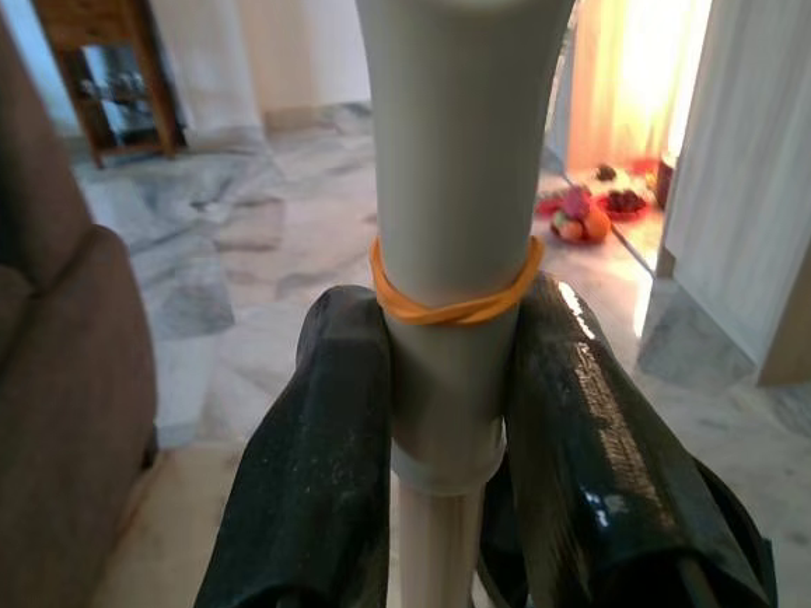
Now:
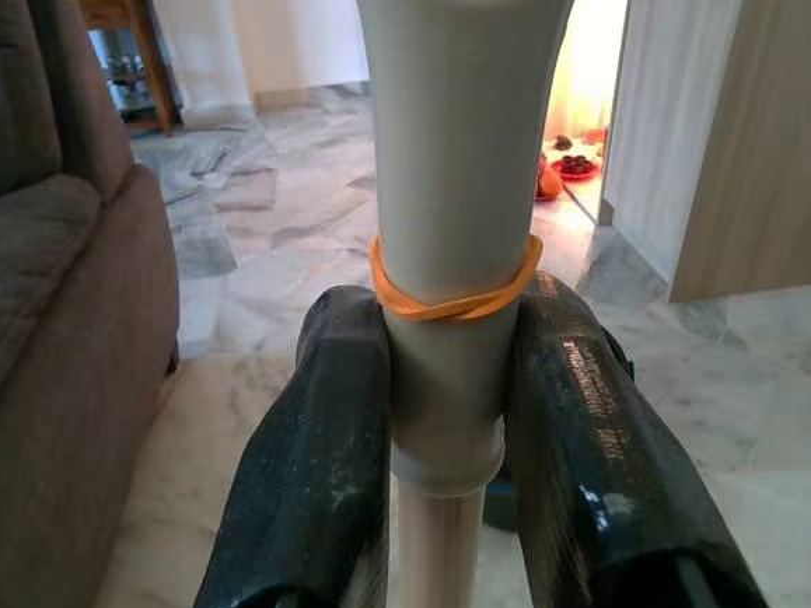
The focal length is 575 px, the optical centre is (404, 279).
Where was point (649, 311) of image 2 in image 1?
[732, 398]
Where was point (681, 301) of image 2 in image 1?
[771, 385]
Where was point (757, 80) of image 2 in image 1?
out of view
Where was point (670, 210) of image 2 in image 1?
[761, 275]
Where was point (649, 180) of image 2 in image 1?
[730, 234]
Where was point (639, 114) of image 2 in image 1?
[718, 153]
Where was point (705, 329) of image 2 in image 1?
[808, 427]
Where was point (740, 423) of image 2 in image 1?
out of view
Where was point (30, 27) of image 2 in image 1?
out of view
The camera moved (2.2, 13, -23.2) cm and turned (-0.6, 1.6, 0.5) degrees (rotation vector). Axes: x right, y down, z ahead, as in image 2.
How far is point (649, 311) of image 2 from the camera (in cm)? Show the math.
Match in image 1: (732, 398)
Lens distortion: small
Corrected for the turn = (732, 398) rotated by (0.6, -1.6, -0.5) degrees = (711, 387)
Disparity in y = 387 - 311 = 76 px
Pixels from centre = 387 - 279 = 108 px
Depth = (focal length * move down - pixels from centre * move ahead) / disparity = (575 * 13 - 108 * (-23.2)) / 76 = (7475 - (-2505.6)) / 76 = 9980.6 / 76 = 131.3 cm
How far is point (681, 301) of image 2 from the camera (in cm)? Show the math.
Match in image 1: (771, 385)
Lens distortion: small
Corrected for the turn = (771, 385) rotated by (0.6, -1.6, -0.5) degrees = (749, 374)
Disparity in y = 374 - 301 = 73 px
Pixels from centre = 374 - 279 = 95 px
Depth = (focal length * move down - pixels from centre * move ahead) / disparity = (575 * 13 - 95 * (-23.2)) / 73 = (7475 - (-2204)) / 73 = 9679 / 73 = 132.6 cm
